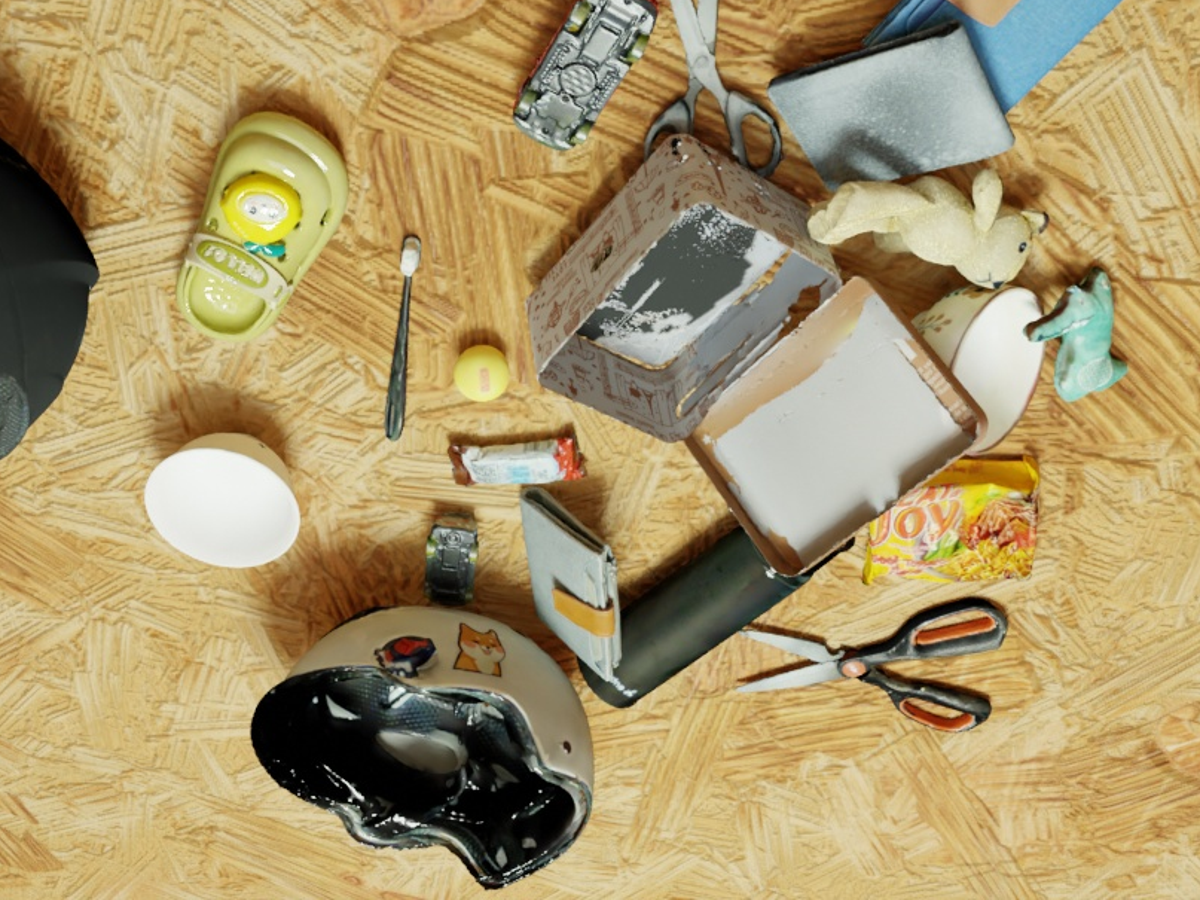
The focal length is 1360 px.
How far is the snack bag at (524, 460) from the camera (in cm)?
103.1
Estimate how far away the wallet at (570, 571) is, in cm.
105.4
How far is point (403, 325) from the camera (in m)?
0.980
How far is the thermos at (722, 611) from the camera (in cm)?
106.5
